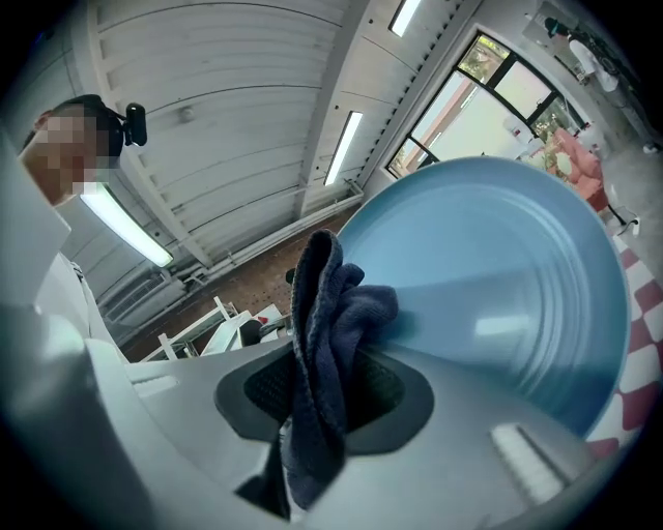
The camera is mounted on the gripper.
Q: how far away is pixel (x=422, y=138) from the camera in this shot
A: 2395 mm
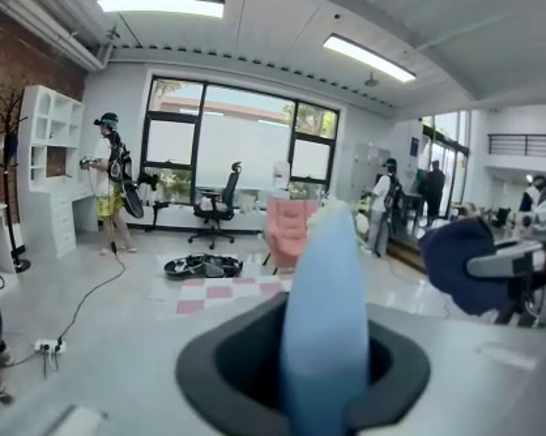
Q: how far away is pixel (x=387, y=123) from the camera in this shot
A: 3672 mm
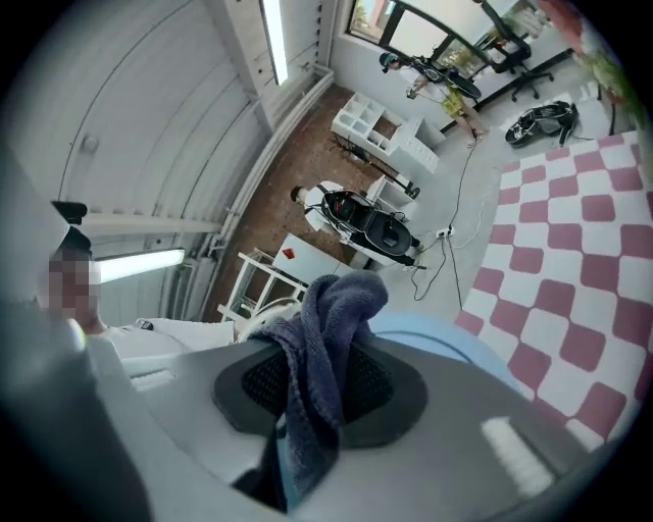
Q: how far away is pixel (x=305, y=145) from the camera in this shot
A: 2581 mm
